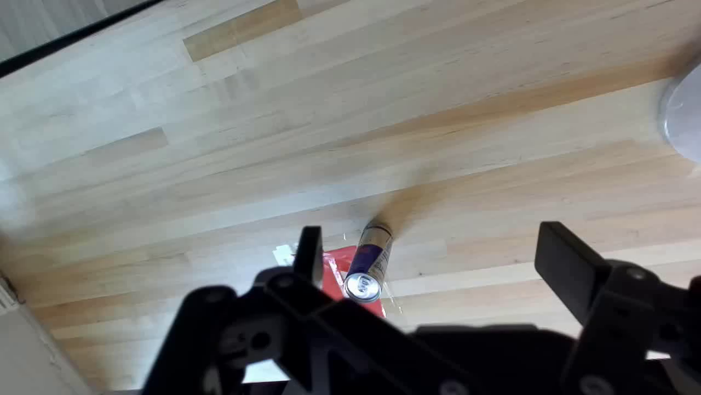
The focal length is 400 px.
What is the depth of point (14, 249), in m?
0.879
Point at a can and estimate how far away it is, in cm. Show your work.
Pixel: (363, 278)
Edges: (353, 258), (386, 266)
Size in pixels = √((386 − 353)² + (266 − 258)²) = 34 px
Physical size ≈ 4.9 cm
Depth = focal length × physical size / size in pixels = 400 × 4.9 / 34 = 57.6 cm
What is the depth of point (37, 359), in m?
0.954
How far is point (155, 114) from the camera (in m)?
0.649
